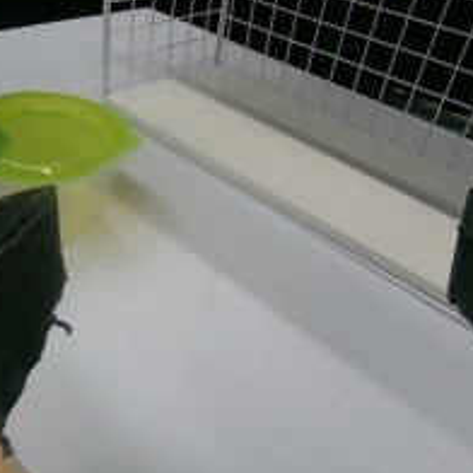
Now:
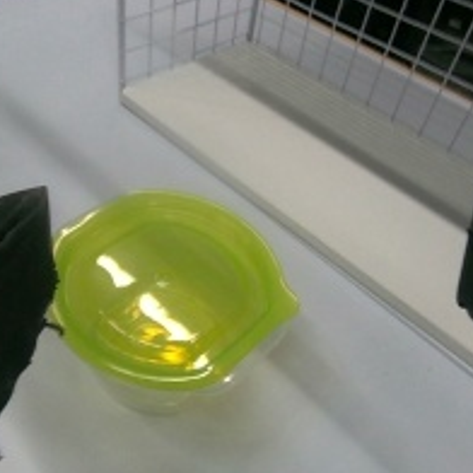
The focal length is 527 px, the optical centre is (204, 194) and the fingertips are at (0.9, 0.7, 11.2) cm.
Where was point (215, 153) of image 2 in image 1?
[192, 140]
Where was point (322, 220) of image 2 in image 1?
[289, 189]
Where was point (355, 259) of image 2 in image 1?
[322, 217]
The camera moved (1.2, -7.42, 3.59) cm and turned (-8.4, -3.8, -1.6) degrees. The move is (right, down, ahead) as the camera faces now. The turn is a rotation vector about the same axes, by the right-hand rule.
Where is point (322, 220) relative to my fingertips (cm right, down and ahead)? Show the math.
Same point in image 1: (289, 189)
Lens distortion: small
Corrected for the turn = (289, 189) rotated by (8.4, 3.8, 1.6) degrees = (328, 113)
Disparity in y = 113 - 220 = -107 px
Pixels from centre = 113 - 194 = -81 px
Depth = (focal length × move down - pixels from centre × move ahead) / disparity = (527 × (-7.42) - (-81) × 3.59) / (-107) = (-3910.34 - (-290.79)) / (-107) = -3619.55 / (-107) = 33.8 cm
Right of the camera = (x - centre x) × depth / focal length = (322 - 204) × 33.8 / 527 = 7.6 cm
Down from the camera = (y - centre y) × depth / focal length = (220 - 194) × 33.8 / 527 = 1.7 cm
Offset = (right, down, depth) - fingertips = (7.6, 1.7, 33.8) - (0.9, 0.7, 11.2) = (6.7, 1.0, 22.6) cm
Between the fingers? no
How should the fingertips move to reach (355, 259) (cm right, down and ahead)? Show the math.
Same point in image 1: (322, 217)
Lens distortion: small
Corrected for the turn = (322, 217) rotated by (8.4, 3.8, 1.6) degrees = (360, 143)
Disparity in y = 143 - 259 = -116 px
Pixels from centre = 143 - 194 = -51 px
Depth = (focal length × move down - pixels from centre × move ahead) / disparity = (527 × (-7.42) - (-51) × 3.59) / (-116) = (-3910.34 - (-183.09)) / (-116) = -3727.25 / (-116) = 32.1 cm
Right of the camera = (x - centre x) × depth / focal length = (355 - 204) × 32.1 / 527 = 9.2 cm
Down from the camera = (y - centre y) × depth / focal length = (259 - 194) × 32.1 / 527 = 4.0 cm
Offset = (right, down, depth) - fingertips = (9.2, 4.0, 32.1) - (0.9, 0.7, 11.2) = (8.3, 3.3, 20.9) cm
Between the fingers? no
